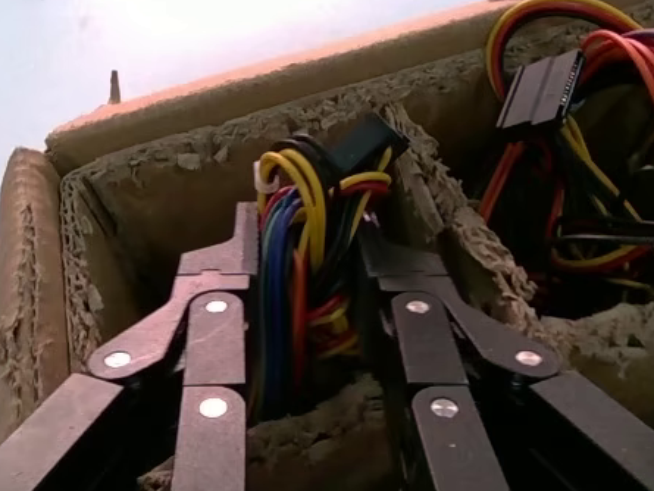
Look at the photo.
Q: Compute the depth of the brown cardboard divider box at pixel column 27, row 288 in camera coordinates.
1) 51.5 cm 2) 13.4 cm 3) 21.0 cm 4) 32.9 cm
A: 2) 13.4 cm
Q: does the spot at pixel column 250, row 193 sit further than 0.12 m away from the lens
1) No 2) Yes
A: 2) Yes
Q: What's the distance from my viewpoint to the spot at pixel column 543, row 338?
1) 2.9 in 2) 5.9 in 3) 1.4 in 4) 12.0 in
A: 2) 5.9 in
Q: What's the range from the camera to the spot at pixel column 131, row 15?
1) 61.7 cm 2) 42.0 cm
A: 1) 61.7 cm
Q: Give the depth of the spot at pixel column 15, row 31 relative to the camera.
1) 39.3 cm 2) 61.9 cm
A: 2) 61.9 cm
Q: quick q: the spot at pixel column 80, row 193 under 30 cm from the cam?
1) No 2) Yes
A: 2) Yes
